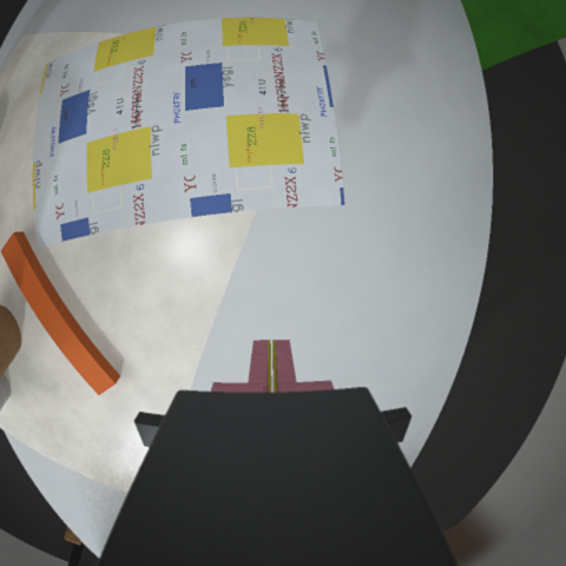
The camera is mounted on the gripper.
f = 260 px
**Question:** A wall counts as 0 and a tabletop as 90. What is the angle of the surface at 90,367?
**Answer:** approximately 89°

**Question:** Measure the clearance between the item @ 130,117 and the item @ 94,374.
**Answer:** approximately 0.7 centimeters

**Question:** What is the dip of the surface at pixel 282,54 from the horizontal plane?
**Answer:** approximately 0°

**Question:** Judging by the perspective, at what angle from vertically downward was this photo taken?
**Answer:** approximately 17°

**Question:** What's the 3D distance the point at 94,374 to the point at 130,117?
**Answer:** approximately 23.8 centimeters

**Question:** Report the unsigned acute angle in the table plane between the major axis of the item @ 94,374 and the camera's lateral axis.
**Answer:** approximately 58°

